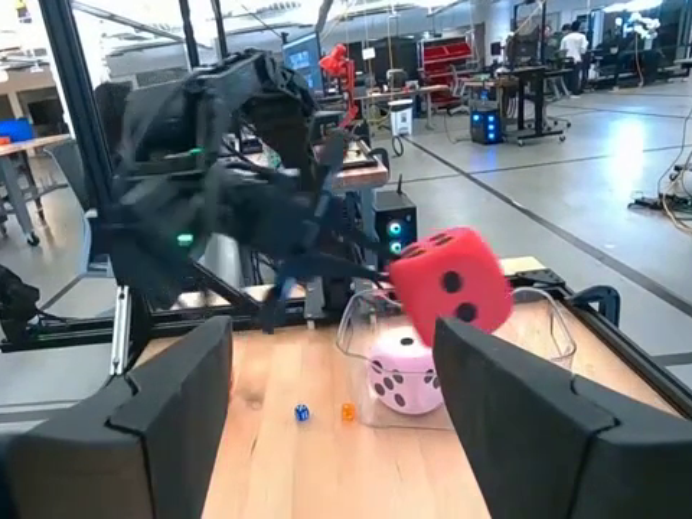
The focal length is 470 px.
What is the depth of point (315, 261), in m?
0.398
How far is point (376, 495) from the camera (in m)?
0.475
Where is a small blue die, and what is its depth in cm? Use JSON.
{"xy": [302, 411], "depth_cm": 59.8}
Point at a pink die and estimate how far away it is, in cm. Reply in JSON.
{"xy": [401, 366], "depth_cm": 55.0}
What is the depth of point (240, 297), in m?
0.819
